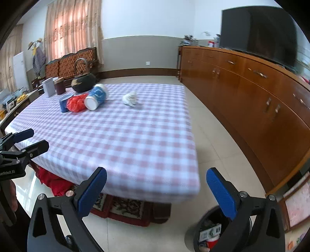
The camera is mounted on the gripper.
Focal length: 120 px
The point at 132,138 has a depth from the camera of 25.6cm.
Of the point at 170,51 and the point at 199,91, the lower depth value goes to the point at 199,91.
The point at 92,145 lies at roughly 23.5cm from the camera.
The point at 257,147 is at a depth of 63.4cm.
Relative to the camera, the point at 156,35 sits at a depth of 188.6cm.
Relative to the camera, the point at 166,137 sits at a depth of 26.2cm.
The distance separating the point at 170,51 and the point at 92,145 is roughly 268.3cm.
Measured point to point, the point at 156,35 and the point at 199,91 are 166.4cm apart.
